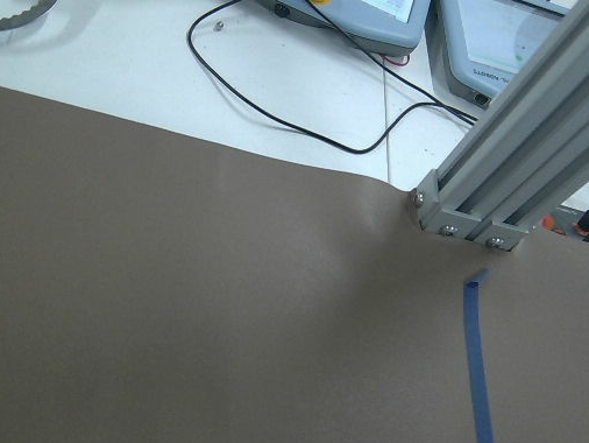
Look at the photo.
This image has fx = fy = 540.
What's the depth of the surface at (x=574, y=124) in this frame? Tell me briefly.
It's roughly 26.8 cm from the lens.

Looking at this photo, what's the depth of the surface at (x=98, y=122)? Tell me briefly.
Around 31.1 cm.

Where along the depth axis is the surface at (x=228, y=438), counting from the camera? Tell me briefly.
Maybe 23.7 cm.

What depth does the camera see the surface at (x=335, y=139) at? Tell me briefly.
That's 52.3 cm.

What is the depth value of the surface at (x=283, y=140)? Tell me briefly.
That's 50.0 cm.

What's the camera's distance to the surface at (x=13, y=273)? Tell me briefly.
It's about 24.8 cm away.

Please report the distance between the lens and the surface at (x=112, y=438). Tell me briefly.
It's roughly 22.3 cm from the lens.

